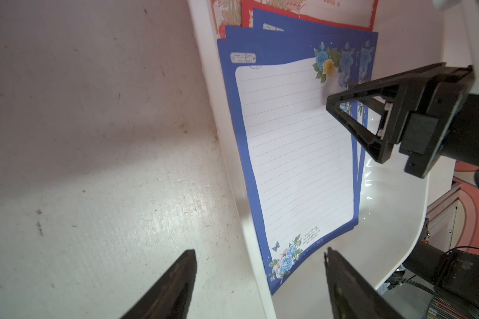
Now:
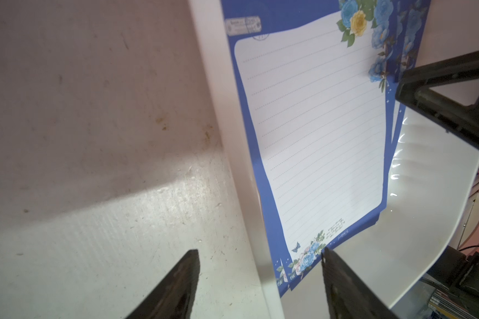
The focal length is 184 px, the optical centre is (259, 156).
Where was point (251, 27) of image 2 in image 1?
[248, 59]
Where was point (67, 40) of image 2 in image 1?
[127, 71]
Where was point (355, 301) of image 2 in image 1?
on the gripper
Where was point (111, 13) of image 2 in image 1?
[155, 54]
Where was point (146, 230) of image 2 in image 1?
[167, 214]
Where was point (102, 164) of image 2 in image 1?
[139, 157]
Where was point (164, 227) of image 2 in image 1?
[181, 212]
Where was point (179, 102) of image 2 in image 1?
[196, 113]
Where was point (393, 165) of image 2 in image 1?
[369, 168]
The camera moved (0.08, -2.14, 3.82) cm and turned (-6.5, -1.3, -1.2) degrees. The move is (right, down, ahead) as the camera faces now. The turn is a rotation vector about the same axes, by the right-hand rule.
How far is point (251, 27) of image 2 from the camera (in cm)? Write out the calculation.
Same point in image 1: (248, 59)
Lens distortion: small, but non-square pixels can throw off triangulation
Estimated depth ≈ 10.7 cm
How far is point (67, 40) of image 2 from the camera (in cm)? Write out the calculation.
Same point in image 1: (127, 71)
Lens distortion: small, but non-square pixels can throw off triangulation
Estimated depth ≈ 8.5 cm
